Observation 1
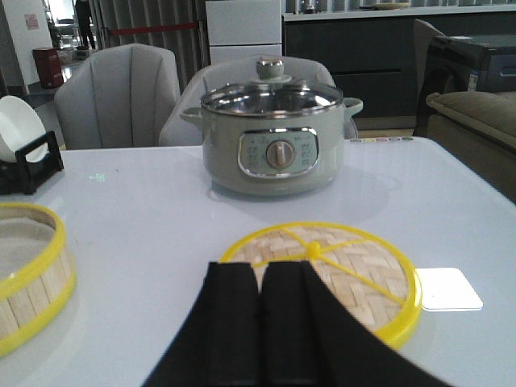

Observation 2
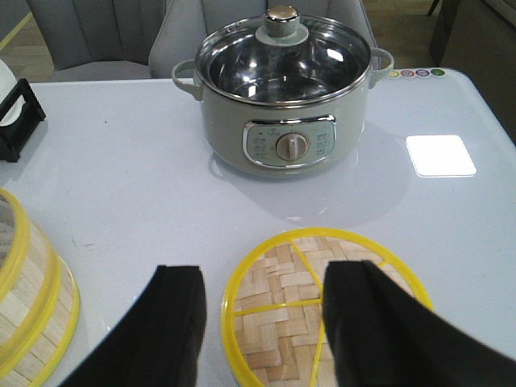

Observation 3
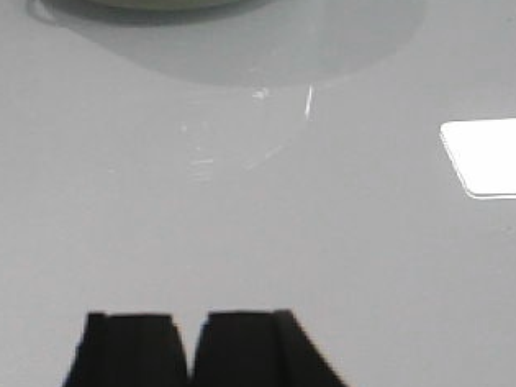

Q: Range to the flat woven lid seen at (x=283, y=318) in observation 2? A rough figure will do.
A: Roughly 40 cm.
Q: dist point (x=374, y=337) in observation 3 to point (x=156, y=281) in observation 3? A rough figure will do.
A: I get 10 cm.
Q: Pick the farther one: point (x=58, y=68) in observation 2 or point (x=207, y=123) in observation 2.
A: That would be point (x=58, y=68) in observation 2.
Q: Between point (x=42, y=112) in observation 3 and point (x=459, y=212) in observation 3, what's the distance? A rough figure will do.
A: Around 25 cm.
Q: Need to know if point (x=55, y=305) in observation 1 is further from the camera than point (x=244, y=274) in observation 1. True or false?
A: True
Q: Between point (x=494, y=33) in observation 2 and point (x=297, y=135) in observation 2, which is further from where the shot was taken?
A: Point (x=494, y=33) in observation 2, it's more distant.
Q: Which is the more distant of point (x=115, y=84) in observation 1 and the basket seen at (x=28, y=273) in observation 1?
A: Point (x=115, y=84) in observation 1, by depth.
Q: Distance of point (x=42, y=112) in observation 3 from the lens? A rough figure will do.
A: It's about 49 cm away.
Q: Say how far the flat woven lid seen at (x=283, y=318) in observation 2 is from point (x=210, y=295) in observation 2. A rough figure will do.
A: That's roughly 10 cm.
